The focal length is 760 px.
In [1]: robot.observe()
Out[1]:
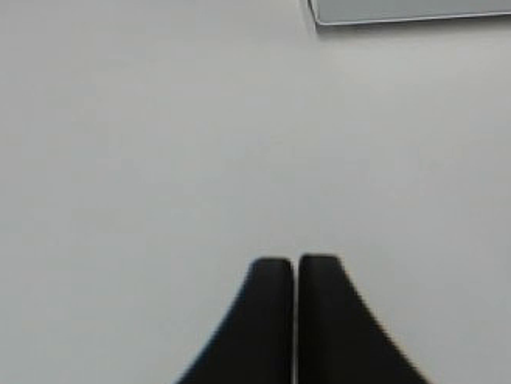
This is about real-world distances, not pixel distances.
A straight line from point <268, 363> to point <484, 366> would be 32.3 centimetres long.
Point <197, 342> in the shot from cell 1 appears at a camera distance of 39.7 centimetres.
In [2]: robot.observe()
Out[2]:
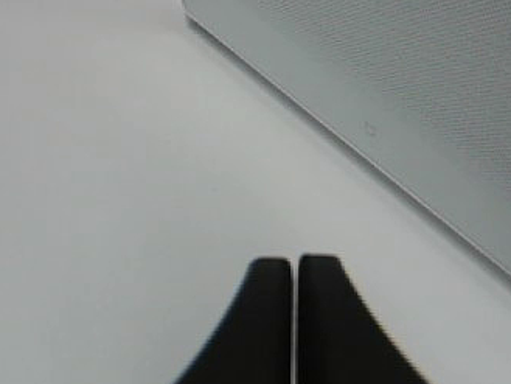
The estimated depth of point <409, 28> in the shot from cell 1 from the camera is 53.4 centimetres.
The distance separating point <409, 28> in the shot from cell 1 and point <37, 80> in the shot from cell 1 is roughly 25.8 centimetres.
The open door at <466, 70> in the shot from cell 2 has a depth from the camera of 33.8 centimetres.
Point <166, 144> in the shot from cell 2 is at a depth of 46.1 centimetres.
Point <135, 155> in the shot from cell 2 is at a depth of 45.6 centimetres.
